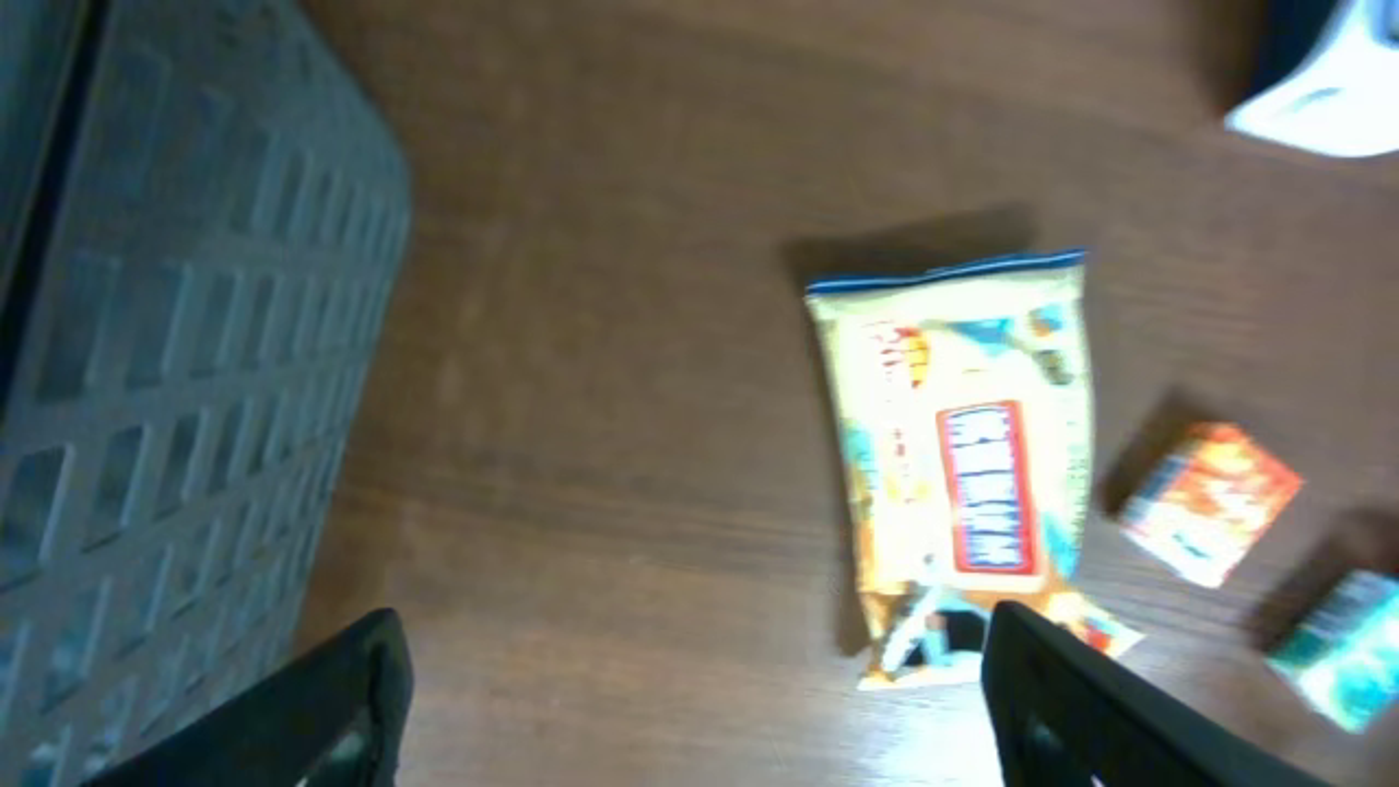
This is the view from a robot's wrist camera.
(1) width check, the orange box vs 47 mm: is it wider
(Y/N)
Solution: Y
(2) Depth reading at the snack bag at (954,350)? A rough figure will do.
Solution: approximately 347 mm
